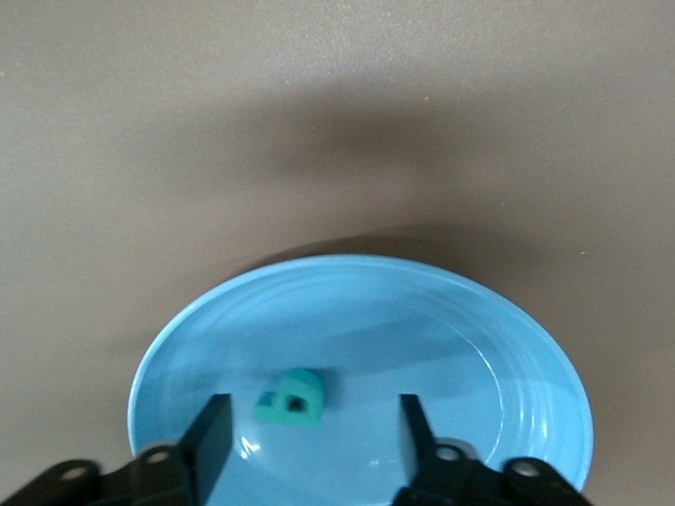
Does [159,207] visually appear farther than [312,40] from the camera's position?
Yes

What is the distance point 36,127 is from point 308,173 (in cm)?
10.4

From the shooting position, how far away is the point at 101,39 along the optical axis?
0.14m

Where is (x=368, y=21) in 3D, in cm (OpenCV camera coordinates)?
(0.9, -7.8, 13.4)

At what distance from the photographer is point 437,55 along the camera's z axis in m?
0.14

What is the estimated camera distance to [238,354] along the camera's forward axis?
0.587 feet

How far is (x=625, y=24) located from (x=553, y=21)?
0.02m

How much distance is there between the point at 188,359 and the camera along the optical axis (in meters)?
0.17

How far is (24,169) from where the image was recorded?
0.16 meters

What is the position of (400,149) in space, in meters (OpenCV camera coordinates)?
(0.022, -0.040, 0.149)

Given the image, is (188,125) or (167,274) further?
(167,274)

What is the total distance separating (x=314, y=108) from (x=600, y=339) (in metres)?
0.15

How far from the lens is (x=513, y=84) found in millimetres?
139

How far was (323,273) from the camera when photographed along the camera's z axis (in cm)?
15.4

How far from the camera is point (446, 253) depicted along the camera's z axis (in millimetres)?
163

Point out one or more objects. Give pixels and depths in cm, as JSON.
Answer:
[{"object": "blue plate", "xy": [506, 359], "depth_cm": 16.9}]

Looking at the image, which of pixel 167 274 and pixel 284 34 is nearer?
pixel 284 34

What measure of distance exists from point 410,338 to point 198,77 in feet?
0.42
